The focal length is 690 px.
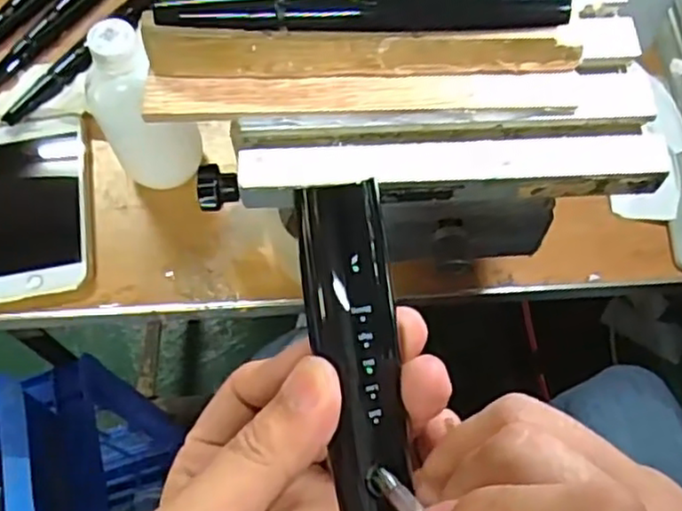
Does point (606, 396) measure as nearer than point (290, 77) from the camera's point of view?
No

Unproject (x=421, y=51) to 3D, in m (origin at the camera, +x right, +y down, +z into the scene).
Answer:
(0.036, -0.091, 0.309)

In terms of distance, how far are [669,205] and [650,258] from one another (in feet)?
0.141

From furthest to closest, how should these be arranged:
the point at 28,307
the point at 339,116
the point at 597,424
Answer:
the point at 597,424, the point at 28,307, the point at 339,116

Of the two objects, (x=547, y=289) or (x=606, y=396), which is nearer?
(x=547, y=289)

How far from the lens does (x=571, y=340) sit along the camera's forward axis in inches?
46.47

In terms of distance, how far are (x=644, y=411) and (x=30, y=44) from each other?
2.020 ft

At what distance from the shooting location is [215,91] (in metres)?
0.317

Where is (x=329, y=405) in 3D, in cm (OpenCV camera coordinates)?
(-0.3, 4.4, 20.1)

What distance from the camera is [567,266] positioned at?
520mm

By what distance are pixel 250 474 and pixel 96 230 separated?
39.1cm

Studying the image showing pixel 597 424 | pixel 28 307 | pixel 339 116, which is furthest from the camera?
pixel 597 424

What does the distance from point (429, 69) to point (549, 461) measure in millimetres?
198

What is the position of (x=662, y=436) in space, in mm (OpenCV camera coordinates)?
(259, 146, 551)

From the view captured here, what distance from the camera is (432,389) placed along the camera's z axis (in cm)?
21.2

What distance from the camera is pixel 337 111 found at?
12.33 inches

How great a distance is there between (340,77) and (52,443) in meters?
0.527

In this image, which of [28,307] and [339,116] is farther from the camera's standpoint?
[28,307]

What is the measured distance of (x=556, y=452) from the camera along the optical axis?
0.173 meters

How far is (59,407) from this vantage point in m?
0.701

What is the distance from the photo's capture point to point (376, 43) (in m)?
0.304

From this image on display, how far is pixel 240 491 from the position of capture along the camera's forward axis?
0.646 ft

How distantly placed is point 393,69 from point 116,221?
0.314 m
